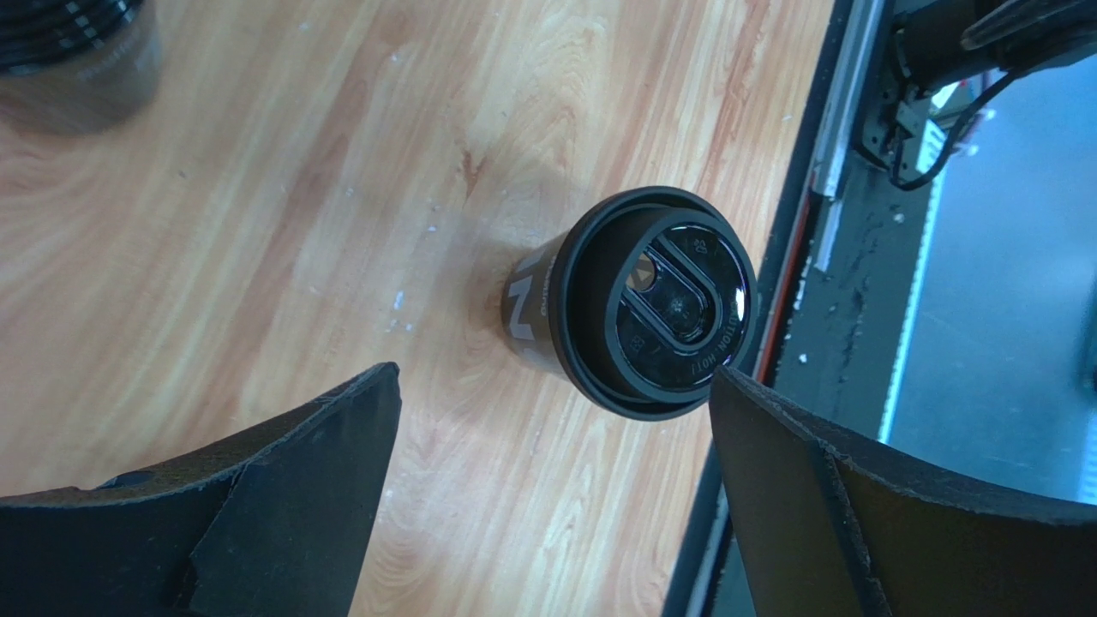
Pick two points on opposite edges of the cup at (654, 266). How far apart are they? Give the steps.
Real size ≈ 8.7 cm
Edge pixels: (577, 387), (699, 197)
Size in the image = √((699 - 577)² + (387 - 197)²) = 226 px
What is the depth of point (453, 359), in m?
0.28
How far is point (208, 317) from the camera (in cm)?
22.8
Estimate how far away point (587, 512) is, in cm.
30.9
